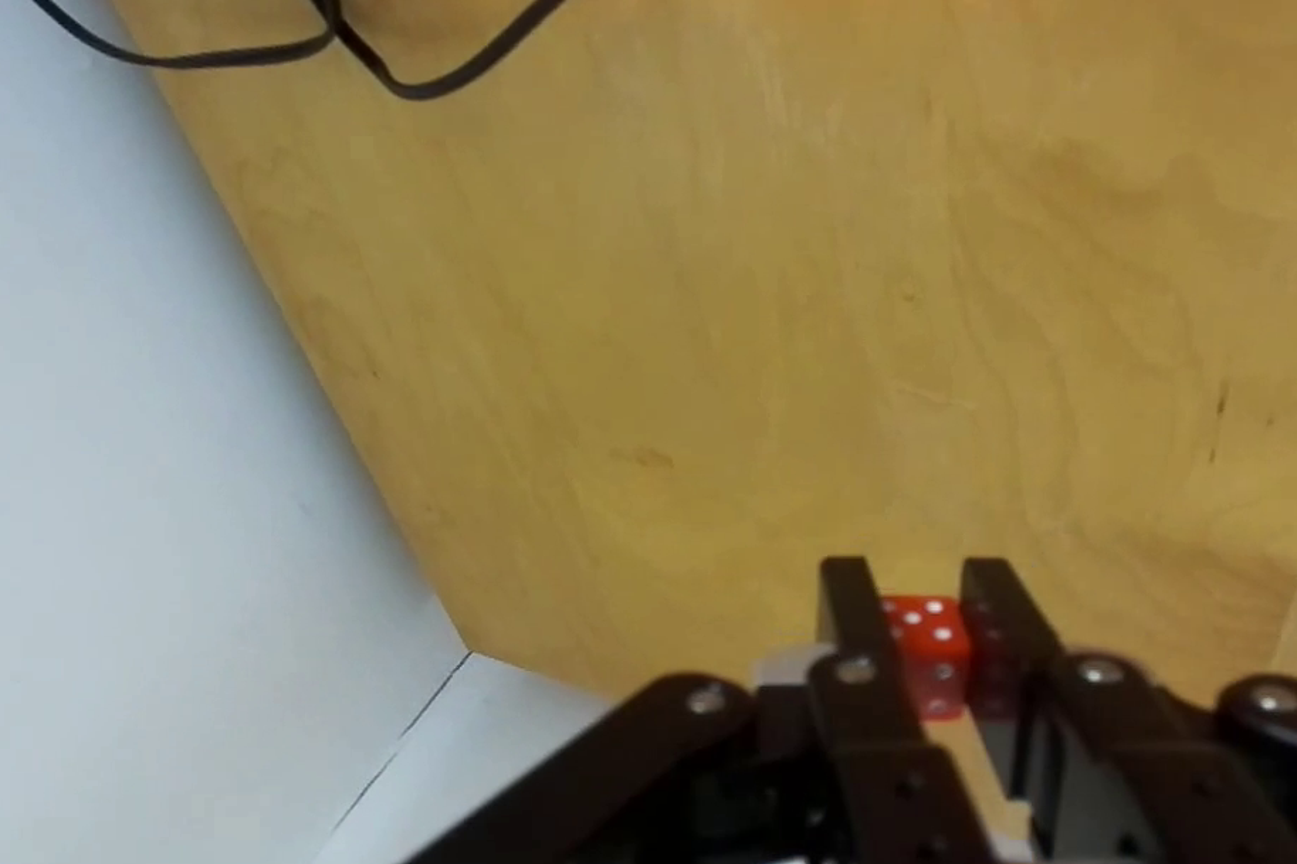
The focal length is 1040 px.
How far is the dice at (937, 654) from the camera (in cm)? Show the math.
True size ≈ 1.9 cm
Edges: (918, 597), (958, 716)
Apparent size = √((958 - 918)² + (716 - 597)²) = 126 px
Distance = focal length × true size / apparent size = 1040 × 1.9 / 126 = 15.7 cm
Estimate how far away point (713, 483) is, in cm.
38.4
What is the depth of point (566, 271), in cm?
34.1
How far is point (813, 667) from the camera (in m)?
0.13
